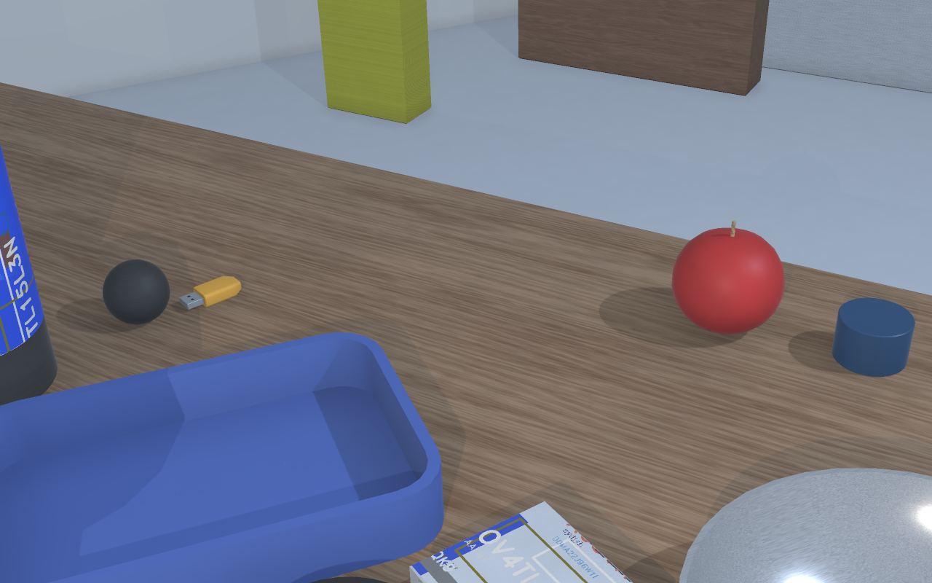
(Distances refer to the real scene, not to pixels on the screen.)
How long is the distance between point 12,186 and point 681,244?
54.9cm

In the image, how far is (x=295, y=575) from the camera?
54.6 centimetres

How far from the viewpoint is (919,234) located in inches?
99.60

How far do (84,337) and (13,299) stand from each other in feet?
0.313

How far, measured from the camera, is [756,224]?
8.494 feet

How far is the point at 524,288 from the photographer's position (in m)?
0.784

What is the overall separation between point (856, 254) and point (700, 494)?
200.4cm

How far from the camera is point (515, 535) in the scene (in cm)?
53.1

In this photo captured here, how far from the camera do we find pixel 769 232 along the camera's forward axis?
8.392 ft

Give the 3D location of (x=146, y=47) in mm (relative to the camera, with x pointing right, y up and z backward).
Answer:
(-961, 735, -3432)

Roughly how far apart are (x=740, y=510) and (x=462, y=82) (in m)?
2.975

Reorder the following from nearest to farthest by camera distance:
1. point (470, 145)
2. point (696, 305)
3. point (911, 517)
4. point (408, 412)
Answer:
point (911, 517) → point (408, 412) → point (696, 305) → point (470, 145)

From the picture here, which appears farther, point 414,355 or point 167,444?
point 414,355

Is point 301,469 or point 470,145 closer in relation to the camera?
point 301,469

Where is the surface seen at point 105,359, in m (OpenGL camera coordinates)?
(-0.229, -0.043, -0.723)

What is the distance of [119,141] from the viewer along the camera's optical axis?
1020mm

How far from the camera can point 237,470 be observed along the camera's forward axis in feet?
2.040
